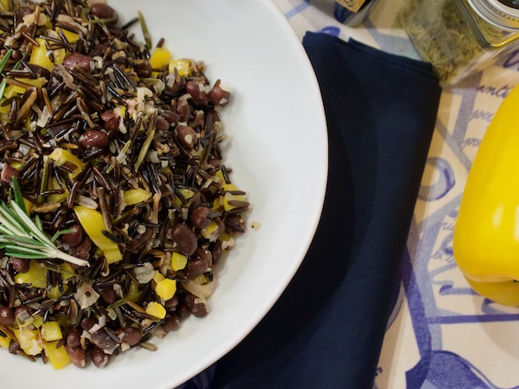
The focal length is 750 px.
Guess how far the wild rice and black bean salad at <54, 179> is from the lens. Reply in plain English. Depth: 385 mm.
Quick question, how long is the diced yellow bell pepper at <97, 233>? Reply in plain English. 34 mm.
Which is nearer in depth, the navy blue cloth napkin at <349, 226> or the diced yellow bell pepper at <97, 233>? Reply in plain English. The diced yellow bell pepper is closest.
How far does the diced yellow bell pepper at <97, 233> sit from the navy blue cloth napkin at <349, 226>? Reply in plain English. It's about 160 mm.
